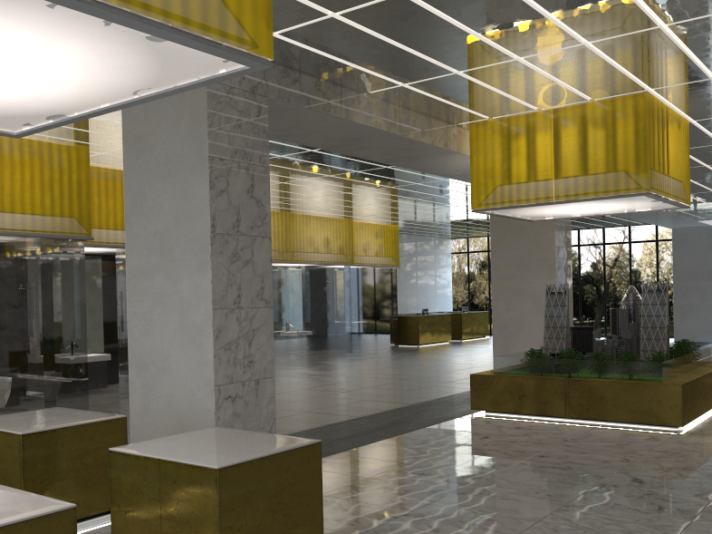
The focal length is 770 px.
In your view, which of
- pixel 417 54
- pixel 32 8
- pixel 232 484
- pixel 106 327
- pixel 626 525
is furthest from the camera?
pixel 106 327

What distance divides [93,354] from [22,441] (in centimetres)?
1376

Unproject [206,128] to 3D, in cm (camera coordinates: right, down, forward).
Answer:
(-190, -182, 1008)

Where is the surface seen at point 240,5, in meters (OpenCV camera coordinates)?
(-0.77, -1.77, 5.32)

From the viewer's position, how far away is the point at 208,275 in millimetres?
10028

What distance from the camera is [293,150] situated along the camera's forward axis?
1828cm

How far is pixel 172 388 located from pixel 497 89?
302 inches

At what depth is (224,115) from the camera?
10397 millimetres

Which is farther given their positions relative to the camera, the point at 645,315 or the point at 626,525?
the point at 645,315

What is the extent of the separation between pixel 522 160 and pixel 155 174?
821cm

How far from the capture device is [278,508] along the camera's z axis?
22.0 ft

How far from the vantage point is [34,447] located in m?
7.43

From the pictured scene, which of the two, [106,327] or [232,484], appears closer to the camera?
[232,484]

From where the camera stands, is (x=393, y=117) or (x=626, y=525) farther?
(x=393, y=117)

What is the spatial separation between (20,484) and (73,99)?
400 cm

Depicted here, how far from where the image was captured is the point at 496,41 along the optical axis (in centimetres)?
1157

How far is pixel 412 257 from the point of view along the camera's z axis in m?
46.3

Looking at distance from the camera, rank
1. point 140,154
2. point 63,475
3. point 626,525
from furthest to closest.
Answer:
point 140,154
point 626,525
point 63,475

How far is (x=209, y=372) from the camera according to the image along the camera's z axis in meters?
10.0

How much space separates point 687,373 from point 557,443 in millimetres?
4571

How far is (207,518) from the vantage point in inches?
238

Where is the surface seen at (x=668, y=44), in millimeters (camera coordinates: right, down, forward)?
(4173, -3065, 12578)

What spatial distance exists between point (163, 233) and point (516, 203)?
8.15m
